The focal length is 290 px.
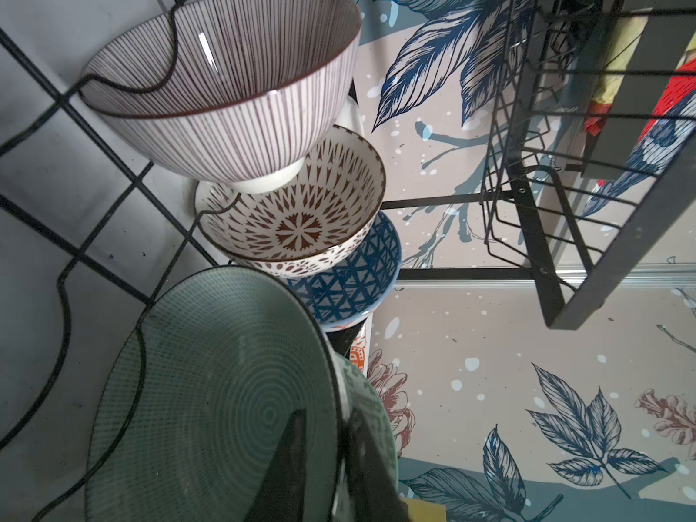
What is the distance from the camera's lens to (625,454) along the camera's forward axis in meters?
0.57

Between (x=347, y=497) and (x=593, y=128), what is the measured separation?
0.46m

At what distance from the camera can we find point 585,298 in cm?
20.4

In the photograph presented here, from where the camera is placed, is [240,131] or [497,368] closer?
[240,131]

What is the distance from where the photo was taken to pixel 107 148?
0.423 ft

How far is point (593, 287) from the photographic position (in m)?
0.19

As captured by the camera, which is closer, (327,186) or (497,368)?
(327,186)

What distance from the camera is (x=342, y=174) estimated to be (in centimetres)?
21.2

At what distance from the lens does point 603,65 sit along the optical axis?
0.33 metres

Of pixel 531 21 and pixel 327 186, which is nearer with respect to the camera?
pixel 327 186

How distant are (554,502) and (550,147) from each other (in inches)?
23.34

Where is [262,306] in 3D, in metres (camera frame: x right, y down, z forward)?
(-0.035, 0.017, 0.117)

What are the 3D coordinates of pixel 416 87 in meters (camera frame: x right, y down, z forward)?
(0.114, -0.280, 0.512)

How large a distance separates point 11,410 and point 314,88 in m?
0.15

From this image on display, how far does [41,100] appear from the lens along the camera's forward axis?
10.6 centimetres

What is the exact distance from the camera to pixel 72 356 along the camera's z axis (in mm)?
116

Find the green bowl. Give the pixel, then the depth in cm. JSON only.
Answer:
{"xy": [217, 384], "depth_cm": 12.8}

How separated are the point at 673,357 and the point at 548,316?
25.01 inches
